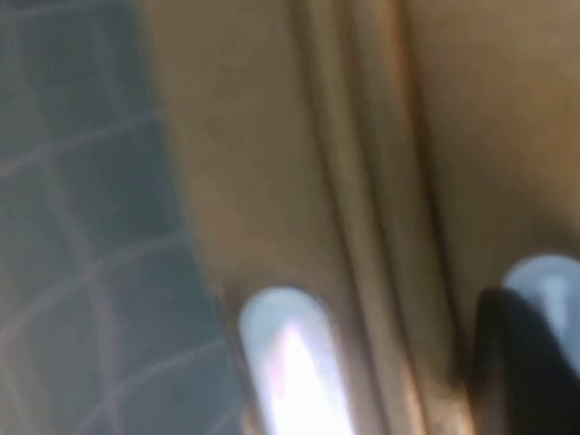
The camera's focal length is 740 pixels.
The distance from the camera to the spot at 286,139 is 11.1 cm.
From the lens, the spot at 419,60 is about 10.4 cm away.
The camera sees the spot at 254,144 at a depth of 11.2 cm.
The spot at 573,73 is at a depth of 10.1 cm.
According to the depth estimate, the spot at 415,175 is 10.8 cm from the camera.
